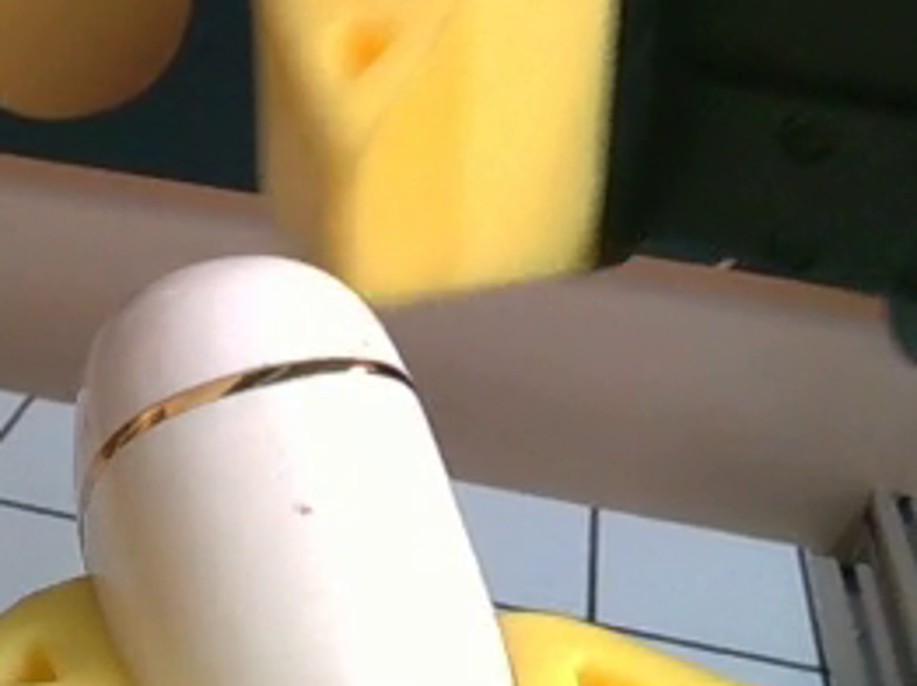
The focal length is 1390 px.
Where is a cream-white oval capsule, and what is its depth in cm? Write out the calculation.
Location: (295, 635)
Endpoints: (131, 669), (485, 584)
Size in pixels = √((485 − 131)² + (669 − 584)²) = 364 px
True size ≈ 2.0 cm
Depth = focal length × true size ÷ size in pixels = 1390 × 2.0 ÷ 364 = 7.6 cm
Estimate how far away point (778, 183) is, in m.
0.167
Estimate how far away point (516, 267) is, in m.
0.142
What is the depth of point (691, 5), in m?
0.168
